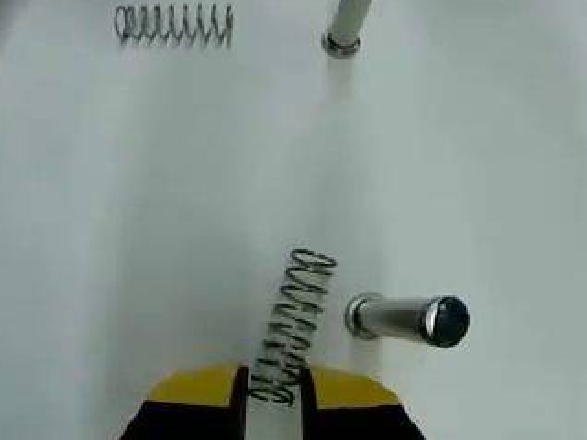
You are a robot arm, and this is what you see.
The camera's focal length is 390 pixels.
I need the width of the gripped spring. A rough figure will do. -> 17 mm
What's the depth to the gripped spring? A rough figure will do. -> 128 mm
